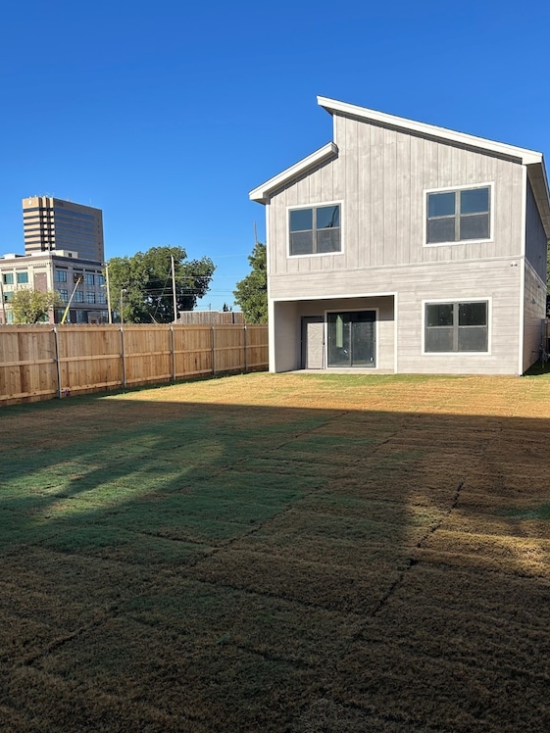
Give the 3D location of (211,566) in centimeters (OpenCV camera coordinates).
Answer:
(-40, 126, 365)

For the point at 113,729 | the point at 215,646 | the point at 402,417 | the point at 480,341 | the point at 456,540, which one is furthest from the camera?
the point at 480,341

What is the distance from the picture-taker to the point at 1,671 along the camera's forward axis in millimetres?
2537

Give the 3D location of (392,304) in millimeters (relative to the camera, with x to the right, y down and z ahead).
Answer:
(3849, -2033, 19485)

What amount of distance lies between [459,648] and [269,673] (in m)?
0.90

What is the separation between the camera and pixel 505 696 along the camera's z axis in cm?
236

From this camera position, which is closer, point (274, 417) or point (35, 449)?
point (35, 449)

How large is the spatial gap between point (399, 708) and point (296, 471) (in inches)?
155

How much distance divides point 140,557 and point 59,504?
5.37 feet

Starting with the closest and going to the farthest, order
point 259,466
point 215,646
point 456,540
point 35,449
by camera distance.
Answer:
point 215,646 < point 456,540 < point 259,466 < point 35,449

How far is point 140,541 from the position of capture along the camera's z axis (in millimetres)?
4127

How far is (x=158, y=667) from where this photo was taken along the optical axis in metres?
2.55

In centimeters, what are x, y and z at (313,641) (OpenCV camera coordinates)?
(18, 131, 276)

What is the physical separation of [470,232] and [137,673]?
54.3ft

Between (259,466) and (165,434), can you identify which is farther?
(165,434)

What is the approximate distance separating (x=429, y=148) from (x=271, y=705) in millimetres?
17416

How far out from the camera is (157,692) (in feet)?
7.79

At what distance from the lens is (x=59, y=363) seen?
14029mm

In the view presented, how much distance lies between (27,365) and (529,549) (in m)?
11.9

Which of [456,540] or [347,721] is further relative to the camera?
[456,540]

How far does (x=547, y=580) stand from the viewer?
3.45 metres

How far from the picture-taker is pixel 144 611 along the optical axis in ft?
10.1

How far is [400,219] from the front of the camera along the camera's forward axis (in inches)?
699
